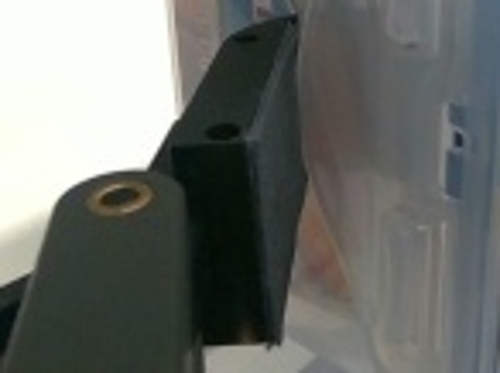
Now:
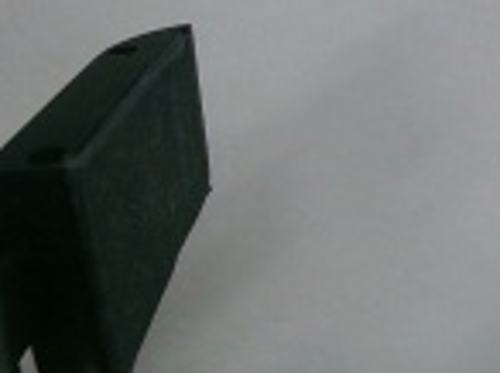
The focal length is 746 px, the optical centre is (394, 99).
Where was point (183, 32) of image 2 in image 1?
on the gripper
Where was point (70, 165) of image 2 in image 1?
on the gripper
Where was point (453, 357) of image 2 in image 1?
out of view
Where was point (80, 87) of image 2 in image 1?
on the gripper
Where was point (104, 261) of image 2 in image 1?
on the gripper
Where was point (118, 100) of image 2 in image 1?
on the gripper
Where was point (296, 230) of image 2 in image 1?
out of view
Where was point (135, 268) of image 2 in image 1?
on the gripper
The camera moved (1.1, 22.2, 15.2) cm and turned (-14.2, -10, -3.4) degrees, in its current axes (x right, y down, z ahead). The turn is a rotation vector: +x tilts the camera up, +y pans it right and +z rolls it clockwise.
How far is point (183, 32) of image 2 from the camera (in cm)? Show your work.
In image 1: it moves with the camera, so can't triangulate
Depth by eye: about 9.8 cm
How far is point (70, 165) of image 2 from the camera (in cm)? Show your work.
In image 1: it moves with the camera, so can't triangulate
Depth by eye: about 6.9 cm
